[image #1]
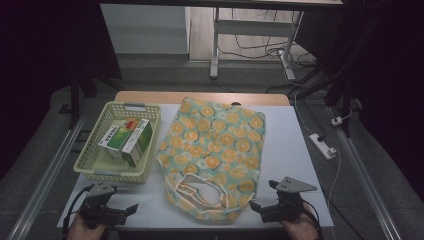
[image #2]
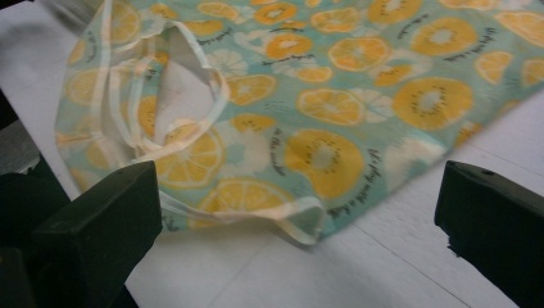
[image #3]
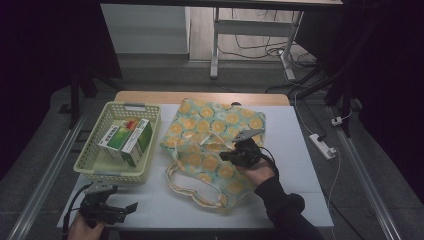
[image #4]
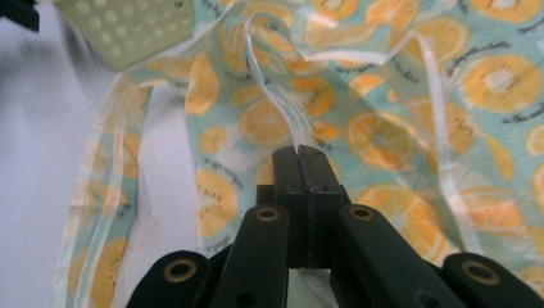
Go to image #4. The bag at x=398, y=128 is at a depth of 19.9 cm.
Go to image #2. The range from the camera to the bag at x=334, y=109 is 20.0 cm.
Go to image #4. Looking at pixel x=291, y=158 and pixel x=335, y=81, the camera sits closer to pixel x=291, y=158.
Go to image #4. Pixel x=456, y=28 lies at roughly 22.5 cm from the camera.
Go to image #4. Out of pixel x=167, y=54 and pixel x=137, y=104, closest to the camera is pixel x=137, y=104.
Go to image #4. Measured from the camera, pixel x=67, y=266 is 16.3 cm away.
